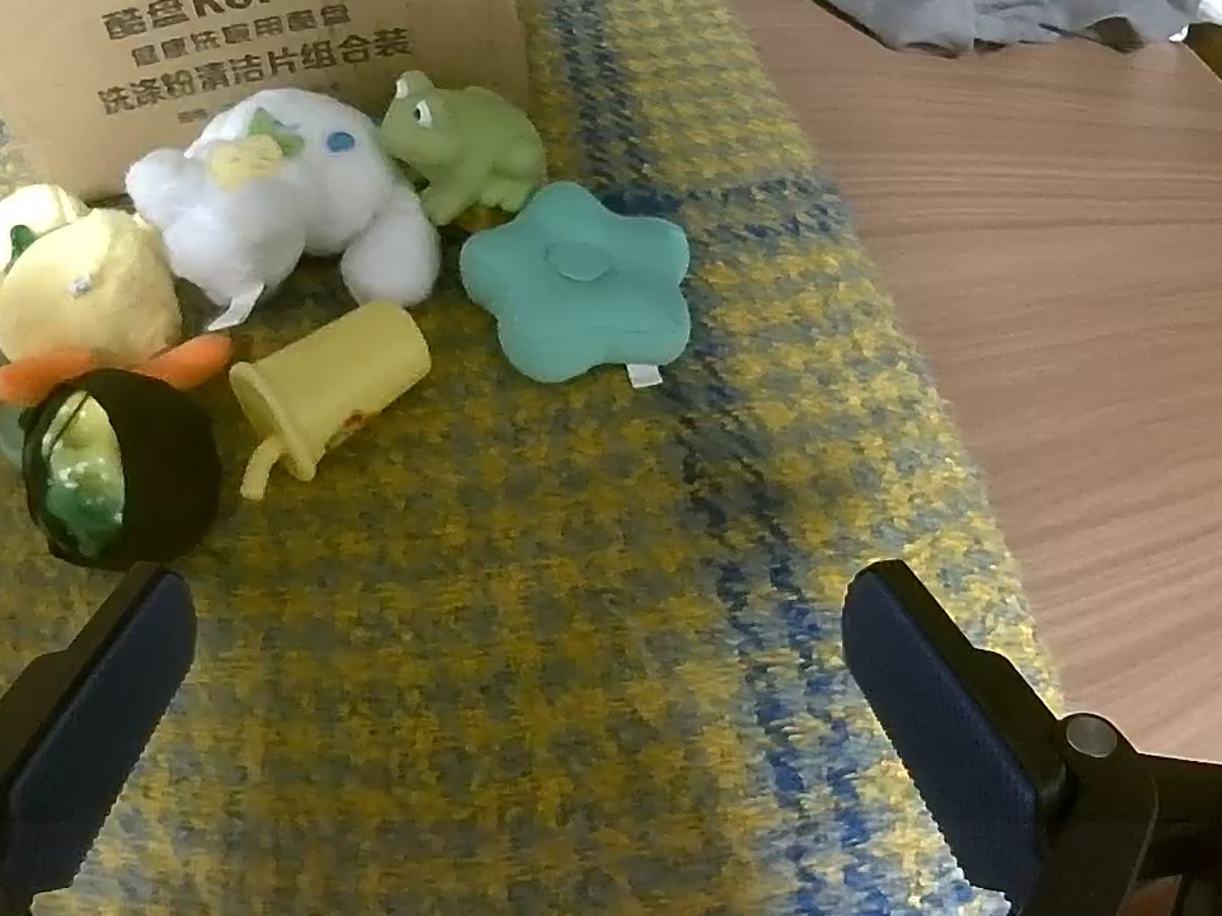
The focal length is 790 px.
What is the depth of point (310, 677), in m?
0.20
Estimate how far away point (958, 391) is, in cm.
25.2
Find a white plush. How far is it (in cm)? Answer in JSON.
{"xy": [268, 189], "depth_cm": 24.8}
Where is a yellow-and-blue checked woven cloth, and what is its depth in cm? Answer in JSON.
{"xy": [516, 734], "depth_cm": 19.1}
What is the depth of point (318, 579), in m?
0.22
